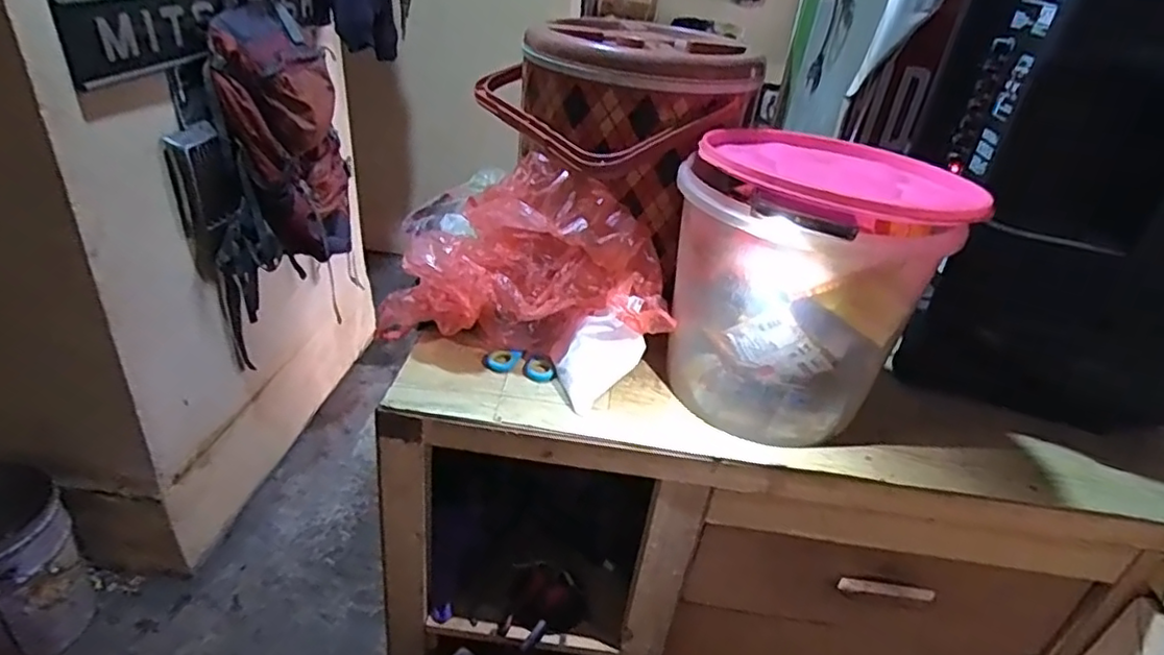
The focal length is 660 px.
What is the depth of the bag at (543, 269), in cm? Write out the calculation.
Edges: (377, 320), (673, 320)
Physical size ≈ 32.0 cm
Apparent size = 673 - 377 = 296 px
Depth = focal length × physical size / apparent size = 660 × 32.0 / 296 = 71.4 cm
